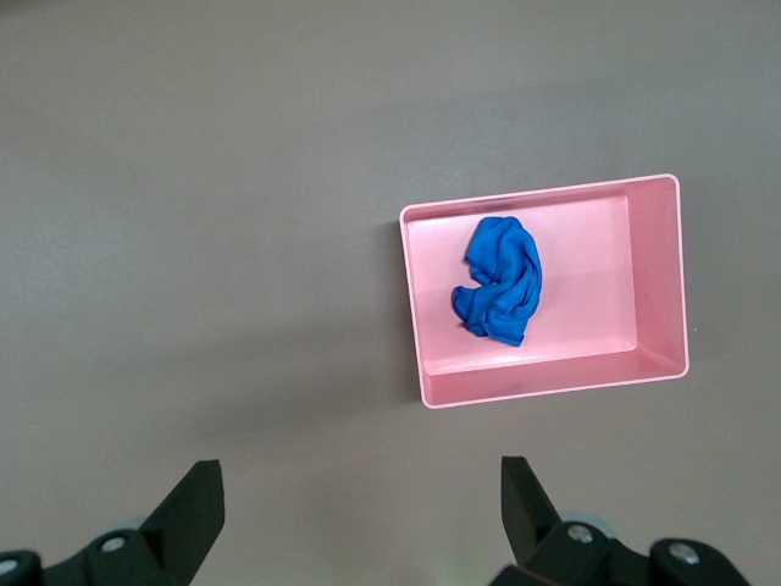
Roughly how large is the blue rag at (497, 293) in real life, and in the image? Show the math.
Physical size ~ 15.7 cm
Edges: (483, 336), (521, 222)
Apparent size = sqrt((521 - 483)**2 + (336 - 222)**2) = 120 px
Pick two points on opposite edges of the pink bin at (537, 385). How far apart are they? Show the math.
Physical size ~ 33.3 cm
Edges: (410, 308), (682, 275)
Apparent size = sqrt((682 - 410)**2 + (308 - 275)**2) = 274 px
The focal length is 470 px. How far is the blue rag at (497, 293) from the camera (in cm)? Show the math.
Depth = focal length * physical size / apparent size = 470 * 15.7 / 120 = 61.5 cm
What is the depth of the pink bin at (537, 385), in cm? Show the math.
Depth = focal length * physical size / apparent size = 470 * 33.3 / 274 = 57.1 cm
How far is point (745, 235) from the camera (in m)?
0.630
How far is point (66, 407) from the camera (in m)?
0.657
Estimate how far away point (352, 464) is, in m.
0.669
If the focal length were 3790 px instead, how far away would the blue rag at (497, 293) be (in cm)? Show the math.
Depth = focal length * physical size / apparent size = 3790 * 15.7 / 120 = 495.9 cm
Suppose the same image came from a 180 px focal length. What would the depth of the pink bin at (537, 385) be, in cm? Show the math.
Depth = focal length * physical size / apparent size = 180 * 33.3 / 274 = 21.9 cm
